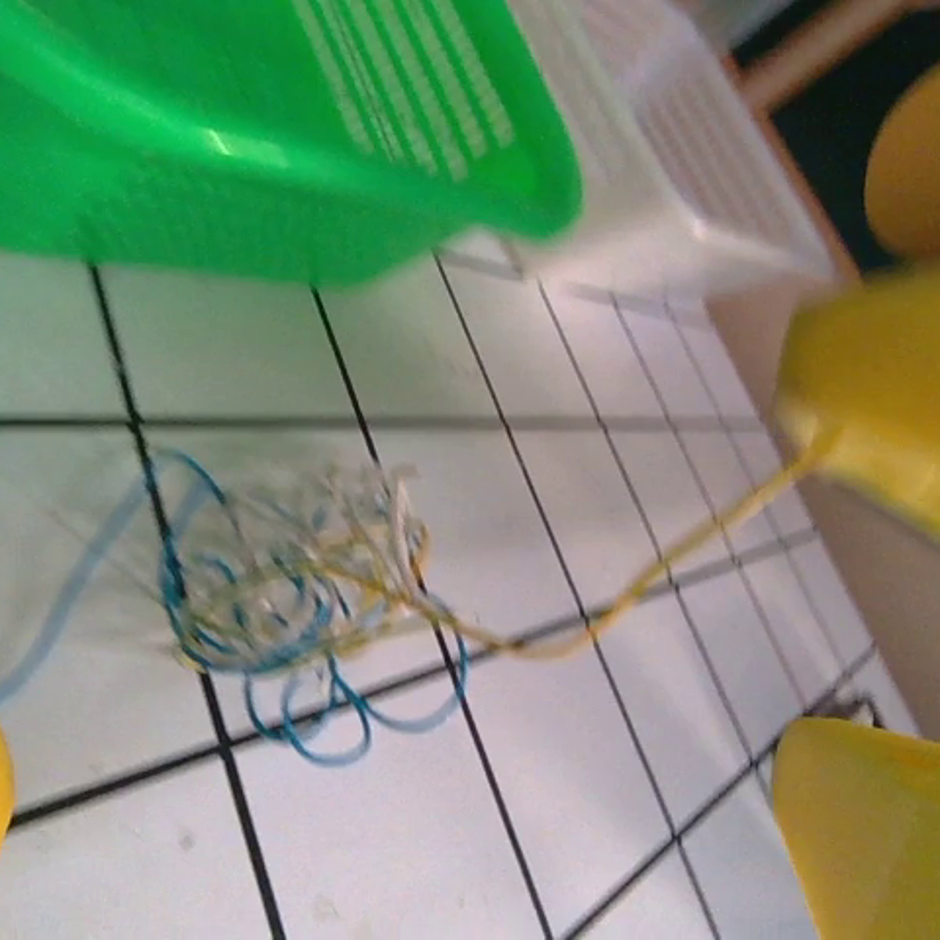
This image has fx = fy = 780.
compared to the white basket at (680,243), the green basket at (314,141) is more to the left in this shot.
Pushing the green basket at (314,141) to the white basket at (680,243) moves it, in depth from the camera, farther
